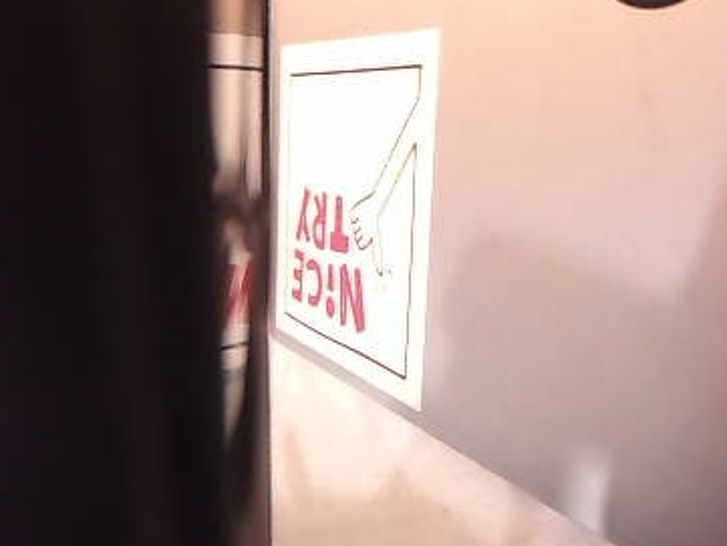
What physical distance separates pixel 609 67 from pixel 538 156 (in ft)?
0.08

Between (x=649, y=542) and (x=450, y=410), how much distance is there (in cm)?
6.1

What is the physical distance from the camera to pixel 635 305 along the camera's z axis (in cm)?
16.0

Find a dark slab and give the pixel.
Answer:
(43, 266)

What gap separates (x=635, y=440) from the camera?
6.39 inches

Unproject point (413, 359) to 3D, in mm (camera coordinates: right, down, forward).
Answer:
(12, 21, 226)

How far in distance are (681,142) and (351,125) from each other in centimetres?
11.3

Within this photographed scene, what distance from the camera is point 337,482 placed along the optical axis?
31.7 cm

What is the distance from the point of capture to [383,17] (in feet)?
0.75

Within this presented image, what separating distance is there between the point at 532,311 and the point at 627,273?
1.06 inches

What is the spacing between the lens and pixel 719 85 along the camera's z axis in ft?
0.46

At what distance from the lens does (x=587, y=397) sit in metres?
0.17

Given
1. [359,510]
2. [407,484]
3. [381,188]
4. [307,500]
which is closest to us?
[381,188]

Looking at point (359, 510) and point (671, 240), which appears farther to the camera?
point (359, 510)

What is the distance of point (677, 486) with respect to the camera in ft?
0.51

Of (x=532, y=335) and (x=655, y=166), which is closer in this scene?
(x=655, y=166)

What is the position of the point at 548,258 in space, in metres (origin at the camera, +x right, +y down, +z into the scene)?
(0.035, -0.003, 0.178)

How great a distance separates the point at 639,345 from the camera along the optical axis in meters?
0.16
